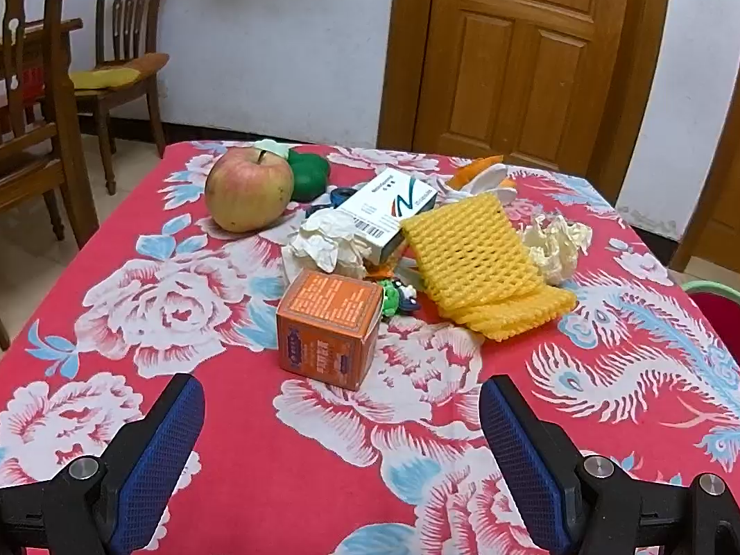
**In camera depth, does carrying the small orange box seen at (329,315) to the white carton seen at (391,195) take it farther from the lens or closer to the lens?**
Farther.

**Which way, up or down in the image, would the white carton seen at (391,195) have to slide to end up at the small orange box seen at (329,315)?**
Down.

**Okay, so there's the small orange box seen at (329,315). Is the apple farther from the camera than that, or closer?**
Farther.

**If the apple stays put, which way does the white carton seen at (391,195) go to reach it, right or left?**
Left.

**Starting from the apple, which way in the image do you go to reach the small orange box seen at (329,315): up or down?**
Down.

**The gripper's maximum opening is 130 millimetres. Is the apple too wide to go between the fingers?**
No.

